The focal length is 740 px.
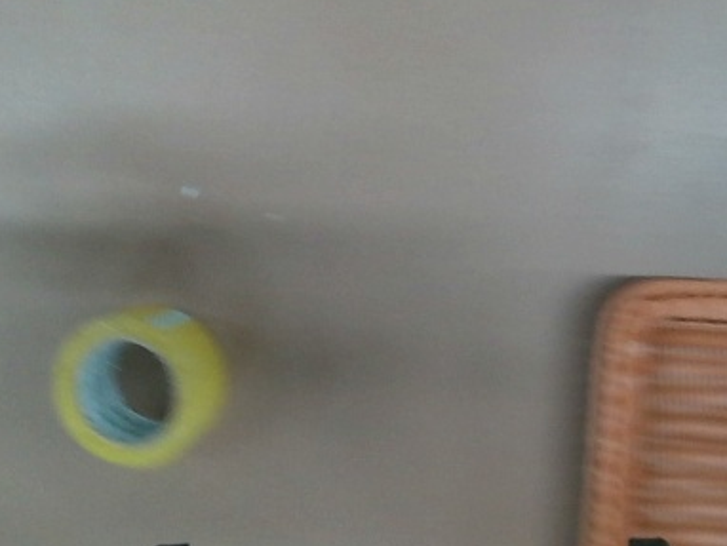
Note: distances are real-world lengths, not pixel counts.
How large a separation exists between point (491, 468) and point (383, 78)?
0.291 meters

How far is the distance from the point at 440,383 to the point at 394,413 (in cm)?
4.2

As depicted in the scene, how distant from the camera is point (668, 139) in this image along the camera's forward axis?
1.572 feet

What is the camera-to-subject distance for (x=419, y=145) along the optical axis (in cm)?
51.4

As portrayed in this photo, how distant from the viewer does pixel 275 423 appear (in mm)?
563

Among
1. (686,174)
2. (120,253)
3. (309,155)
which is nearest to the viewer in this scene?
(686,174)

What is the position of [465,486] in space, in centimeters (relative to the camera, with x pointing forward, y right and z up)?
(54.0, 7.6, -15.8)

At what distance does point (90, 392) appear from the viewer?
531 millimetres

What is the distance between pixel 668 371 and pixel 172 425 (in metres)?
0.346

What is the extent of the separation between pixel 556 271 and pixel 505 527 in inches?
7.75

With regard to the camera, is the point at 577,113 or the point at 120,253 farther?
the point at 120,253

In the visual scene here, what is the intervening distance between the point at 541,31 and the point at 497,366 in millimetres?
234

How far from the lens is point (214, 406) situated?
0.546 m

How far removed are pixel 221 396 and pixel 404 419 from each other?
0.137 metres

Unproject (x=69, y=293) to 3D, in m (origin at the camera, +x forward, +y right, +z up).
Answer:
(0.578, -0.216, -0.016)

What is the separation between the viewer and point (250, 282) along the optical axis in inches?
21.75

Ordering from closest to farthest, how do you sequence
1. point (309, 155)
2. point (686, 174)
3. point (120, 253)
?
point (686, 174)
point (309, 155)
point (120, 253)

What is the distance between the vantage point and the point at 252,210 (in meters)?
0.544

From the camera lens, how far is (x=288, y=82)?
0.526m

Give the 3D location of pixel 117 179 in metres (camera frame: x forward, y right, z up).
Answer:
(0.560, -0.176, 0.067)

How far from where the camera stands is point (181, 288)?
1.845 ft

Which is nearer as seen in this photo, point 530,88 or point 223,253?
point 530,88
